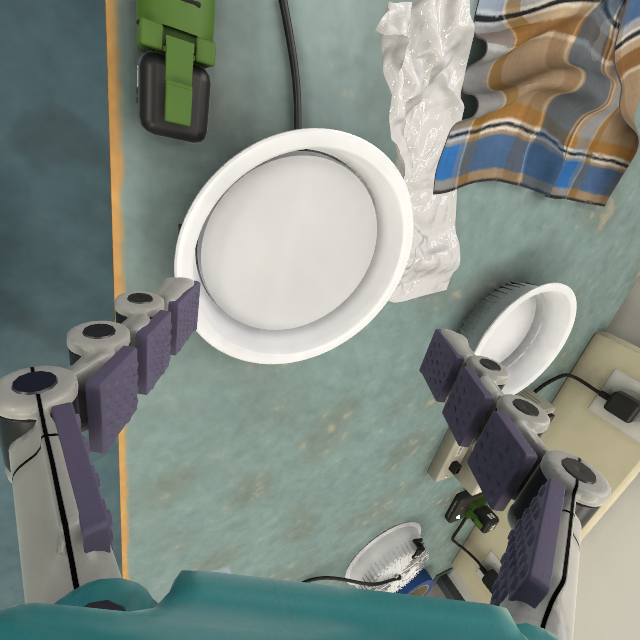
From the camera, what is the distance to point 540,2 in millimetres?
264

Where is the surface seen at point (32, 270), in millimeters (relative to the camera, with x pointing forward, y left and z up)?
(856, 686, 118)

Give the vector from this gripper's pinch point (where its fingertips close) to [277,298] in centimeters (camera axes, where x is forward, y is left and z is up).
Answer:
(11.7, 3.0, 2.3)

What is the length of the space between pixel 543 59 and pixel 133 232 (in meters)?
0.351

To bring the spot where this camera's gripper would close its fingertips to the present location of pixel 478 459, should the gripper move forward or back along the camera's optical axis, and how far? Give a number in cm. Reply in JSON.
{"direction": "back", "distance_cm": 3.8}

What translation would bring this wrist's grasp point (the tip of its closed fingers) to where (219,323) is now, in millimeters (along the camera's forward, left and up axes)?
(97, 68, 4)

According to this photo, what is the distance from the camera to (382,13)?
229 millimetres

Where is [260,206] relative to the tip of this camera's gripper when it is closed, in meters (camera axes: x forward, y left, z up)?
(0.071, 0.035, 0.076)

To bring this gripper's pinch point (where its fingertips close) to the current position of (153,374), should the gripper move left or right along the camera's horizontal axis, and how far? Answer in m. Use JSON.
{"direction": "left", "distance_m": 0.051}

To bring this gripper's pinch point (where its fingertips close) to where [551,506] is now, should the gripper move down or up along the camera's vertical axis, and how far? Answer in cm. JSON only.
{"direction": "down", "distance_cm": 3.4}

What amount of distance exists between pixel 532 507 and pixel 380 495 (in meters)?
0.516

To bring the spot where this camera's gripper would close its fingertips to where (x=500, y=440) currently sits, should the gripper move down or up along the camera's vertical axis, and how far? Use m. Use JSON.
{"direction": "down", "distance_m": 0.028}

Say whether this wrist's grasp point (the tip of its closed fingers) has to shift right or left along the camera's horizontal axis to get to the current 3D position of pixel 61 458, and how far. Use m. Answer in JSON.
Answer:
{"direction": "left", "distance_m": 0.044}

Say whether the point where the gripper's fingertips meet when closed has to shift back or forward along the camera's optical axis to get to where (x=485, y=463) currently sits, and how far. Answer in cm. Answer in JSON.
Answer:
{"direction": "back", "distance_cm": 4.2}

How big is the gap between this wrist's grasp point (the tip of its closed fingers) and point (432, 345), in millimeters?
51

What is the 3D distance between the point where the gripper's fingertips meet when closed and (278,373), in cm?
19.6

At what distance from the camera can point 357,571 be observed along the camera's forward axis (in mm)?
612

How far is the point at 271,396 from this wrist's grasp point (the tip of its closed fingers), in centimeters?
21.3

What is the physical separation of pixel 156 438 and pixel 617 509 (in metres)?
0.794

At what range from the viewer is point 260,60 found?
213 millimetres
